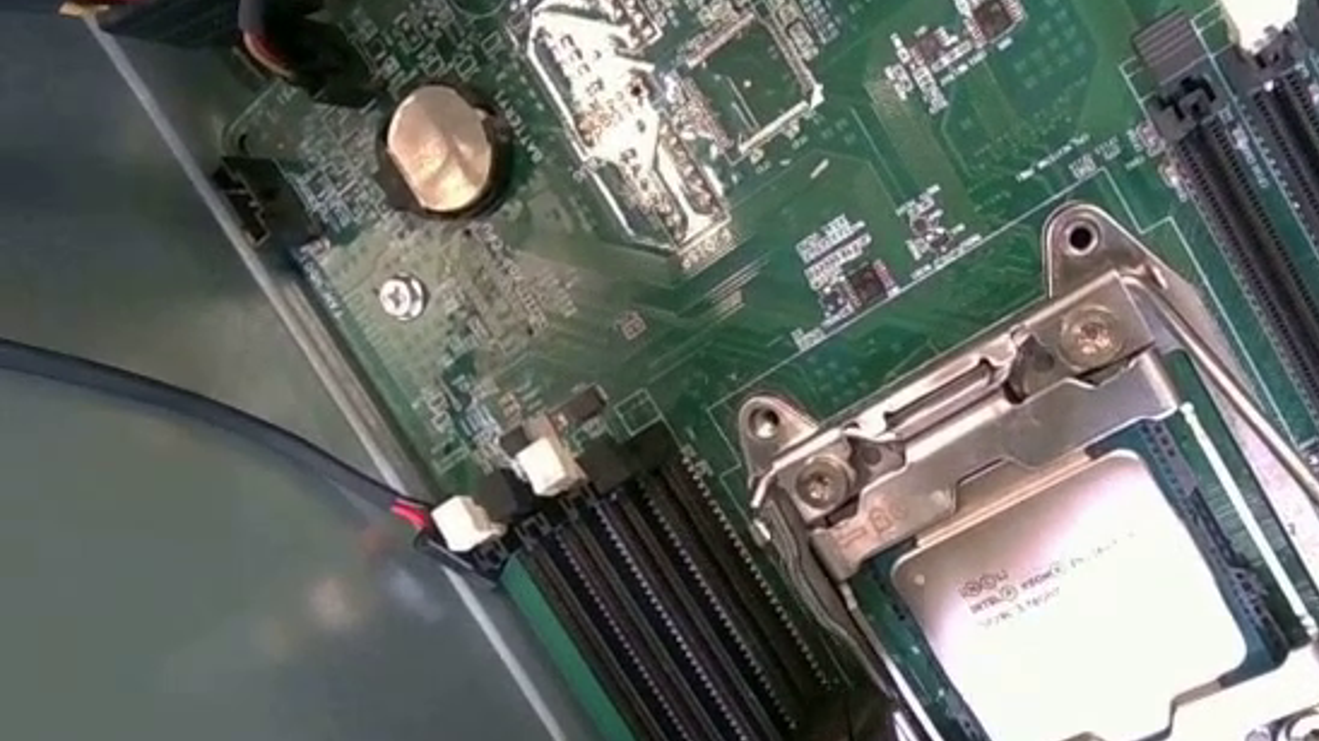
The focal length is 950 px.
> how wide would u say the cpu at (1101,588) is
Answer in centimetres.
Around 4.3 cm
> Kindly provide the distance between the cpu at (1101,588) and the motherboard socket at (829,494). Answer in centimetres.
Around 4.4 cm
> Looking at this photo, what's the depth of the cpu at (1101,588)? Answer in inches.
Around 5.6 in
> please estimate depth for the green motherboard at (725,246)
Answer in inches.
Around 6.0 in
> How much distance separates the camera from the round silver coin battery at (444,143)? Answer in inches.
Around 6.1 in
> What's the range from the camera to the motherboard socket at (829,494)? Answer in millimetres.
Around 153 mm
